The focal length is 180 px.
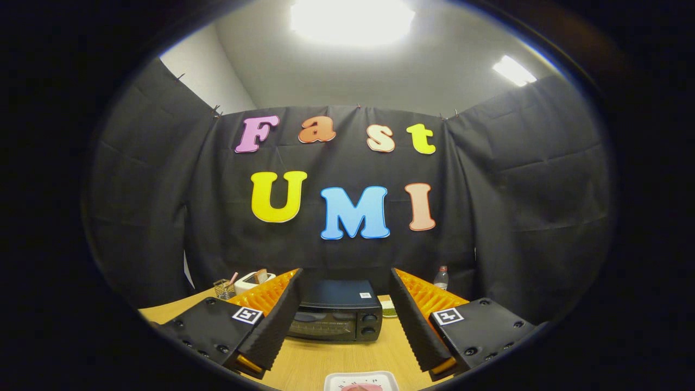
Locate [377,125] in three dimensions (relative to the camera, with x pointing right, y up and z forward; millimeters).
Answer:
(178, 633, 1151)

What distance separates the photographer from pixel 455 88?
1.69m

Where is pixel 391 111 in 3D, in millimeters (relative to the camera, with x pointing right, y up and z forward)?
(312, 834, 1226)

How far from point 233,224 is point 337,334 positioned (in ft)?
2.83

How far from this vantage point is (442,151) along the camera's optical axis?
111.8 centimetres

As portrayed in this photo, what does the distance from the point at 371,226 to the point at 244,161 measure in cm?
90.9

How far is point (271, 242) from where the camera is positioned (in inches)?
33.79

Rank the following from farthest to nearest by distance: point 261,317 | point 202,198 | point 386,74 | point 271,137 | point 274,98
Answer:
1. point 274,98
2. point 386,74
3. point 271,137
4. point 202,198
5. point 261,317

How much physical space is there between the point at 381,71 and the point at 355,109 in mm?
1360

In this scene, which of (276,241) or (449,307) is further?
(276,241)

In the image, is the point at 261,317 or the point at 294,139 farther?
the point at 294,139

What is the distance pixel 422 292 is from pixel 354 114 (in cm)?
133.9

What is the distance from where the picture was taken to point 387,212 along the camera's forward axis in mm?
957

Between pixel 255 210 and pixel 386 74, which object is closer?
pixel 255 210

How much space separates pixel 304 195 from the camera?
3.119 ft

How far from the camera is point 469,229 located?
87.6 cm

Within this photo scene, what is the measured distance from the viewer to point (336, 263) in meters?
0.86

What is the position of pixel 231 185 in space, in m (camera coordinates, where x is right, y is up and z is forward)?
(-0.738, 0.117, 0.909)

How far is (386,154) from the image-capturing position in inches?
42.33

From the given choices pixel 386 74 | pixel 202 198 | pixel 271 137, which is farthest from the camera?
pixel 386 74

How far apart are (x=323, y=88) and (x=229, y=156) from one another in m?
1.91

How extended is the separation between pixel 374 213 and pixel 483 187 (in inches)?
27.41

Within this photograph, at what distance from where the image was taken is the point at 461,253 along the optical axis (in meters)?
0.85
